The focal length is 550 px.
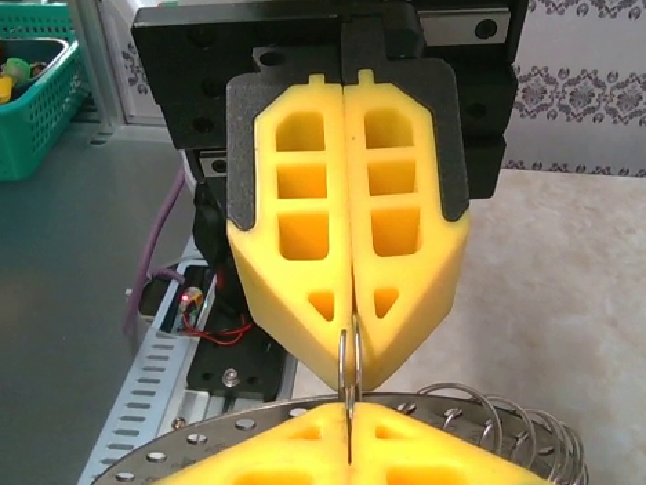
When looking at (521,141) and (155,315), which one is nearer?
(155,315)

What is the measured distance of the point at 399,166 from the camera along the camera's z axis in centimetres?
11.6

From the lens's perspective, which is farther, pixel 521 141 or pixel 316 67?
pixel 521 141

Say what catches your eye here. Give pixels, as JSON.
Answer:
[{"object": "keyring", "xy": [344, 369]}]

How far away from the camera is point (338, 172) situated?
115 mm

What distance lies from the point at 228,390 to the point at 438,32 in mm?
334

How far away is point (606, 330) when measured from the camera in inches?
18.18

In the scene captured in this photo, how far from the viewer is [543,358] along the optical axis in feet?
1.445

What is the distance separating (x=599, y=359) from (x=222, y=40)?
0.423 metres

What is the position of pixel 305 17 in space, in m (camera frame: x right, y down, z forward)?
(-0.004, -0.055, 0.131)

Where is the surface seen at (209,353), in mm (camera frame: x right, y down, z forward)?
(-90, 88, 439)

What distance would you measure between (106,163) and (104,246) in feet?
0.505

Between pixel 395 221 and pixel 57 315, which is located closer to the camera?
pixel 395 221

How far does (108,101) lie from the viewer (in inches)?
27.83

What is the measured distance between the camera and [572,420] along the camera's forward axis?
0.397m

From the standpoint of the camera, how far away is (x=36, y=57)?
2.267 feet

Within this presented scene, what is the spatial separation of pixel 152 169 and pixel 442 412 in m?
0.593

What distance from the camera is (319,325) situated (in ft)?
0.344
